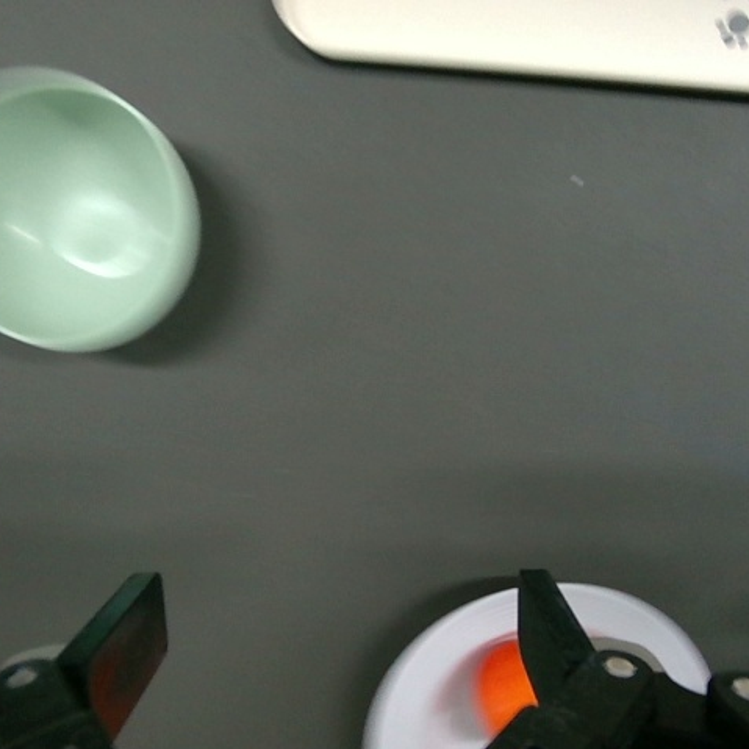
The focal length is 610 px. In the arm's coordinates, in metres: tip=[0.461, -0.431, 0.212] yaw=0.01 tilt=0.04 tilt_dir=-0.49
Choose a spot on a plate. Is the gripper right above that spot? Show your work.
Plate: at (424, 702)
Going straight down, the gripper lands at: (352, 443)
Error right in the image: about 0.042 m
Error up in the image: about -0.168 m
Image right, in the arm's axes = (cos(yaw), sin(yaw)) = (cos(0.01), sin(0.01)) = (1.000, 0.010)
Image up, in the arm's axes = (-sin(yaw), cos(yaw)) = (-0.010, 1.000)
Move = error right * image right + error up * image up = 0.042 * (1.000, 0.010) + (-0.168) * (-0.010, 1.000) = (0.044, -0.168) m
Target = tip + move = (0.461, -0.431) + (0.044, -0.168) = (0.505, -0.599) m
Distance to move = sqrt(0.044^2 + (-0.168)^2) = 0.174 m
Lined up (within 0.02 m)? 0.174 >= 0.02, so no
